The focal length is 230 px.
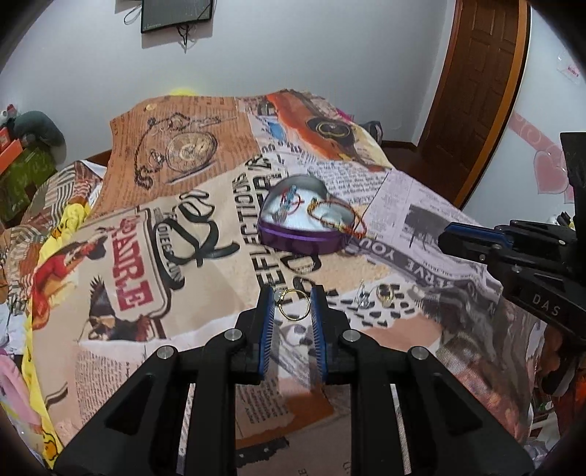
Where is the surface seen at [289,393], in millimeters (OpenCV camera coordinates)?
(-2, 102, 120)

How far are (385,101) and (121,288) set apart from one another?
200.3 centimetres

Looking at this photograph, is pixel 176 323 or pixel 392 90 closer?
pixel 176 323

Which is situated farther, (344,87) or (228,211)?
(344,87)

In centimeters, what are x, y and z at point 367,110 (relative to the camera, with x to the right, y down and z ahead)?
(59.5, -101.1, 153.8)

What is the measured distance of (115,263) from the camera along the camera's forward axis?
7.33 inches

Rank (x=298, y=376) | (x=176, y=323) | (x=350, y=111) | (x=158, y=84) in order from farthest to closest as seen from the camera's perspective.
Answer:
(x=350, y=111) > (x=158, y=84) > (x=176, y=323) > (x=298, y=376)

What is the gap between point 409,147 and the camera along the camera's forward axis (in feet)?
6.38

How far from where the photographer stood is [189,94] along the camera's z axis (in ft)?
3.40

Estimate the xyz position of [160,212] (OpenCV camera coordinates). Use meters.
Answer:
(-0.227, -0.040, 0.336)

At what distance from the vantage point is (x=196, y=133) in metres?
0.48

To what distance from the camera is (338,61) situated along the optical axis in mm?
1163

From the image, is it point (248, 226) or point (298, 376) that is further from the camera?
point (248, 226)

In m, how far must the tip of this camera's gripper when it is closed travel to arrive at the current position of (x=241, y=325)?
0.05

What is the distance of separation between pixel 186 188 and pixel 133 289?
28.0 cm

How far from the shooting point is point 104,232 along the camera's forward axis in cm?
25.4

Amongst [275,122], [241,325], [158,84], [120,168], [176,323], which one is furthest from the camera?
[158,84]

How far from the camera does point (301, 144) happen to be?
559mm

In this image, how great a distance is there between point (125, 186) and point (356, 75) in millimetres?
1597

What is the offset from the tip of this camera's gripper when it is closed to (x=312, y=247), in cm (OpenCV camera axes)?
(1.9, -2.4, 9.1)

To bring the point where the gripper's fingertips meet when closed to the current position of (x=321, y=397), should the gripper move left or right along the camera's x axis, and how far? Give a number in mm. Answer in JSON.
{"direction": "right", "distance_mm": 19}

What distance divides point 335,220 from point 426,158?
212.2 centimetres

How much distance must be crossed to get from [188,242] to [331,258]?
0.16 meters

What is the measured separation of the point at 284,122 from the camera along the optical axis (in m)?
0.63

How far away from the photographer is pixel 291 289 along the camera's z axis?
0.618 feet

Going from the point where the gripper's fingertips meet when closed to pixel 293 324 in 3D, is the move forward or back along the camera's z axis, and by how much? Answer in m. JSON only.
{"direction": "forward", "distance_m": 0.034}

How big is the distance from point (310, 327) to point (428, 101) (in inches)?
89.42
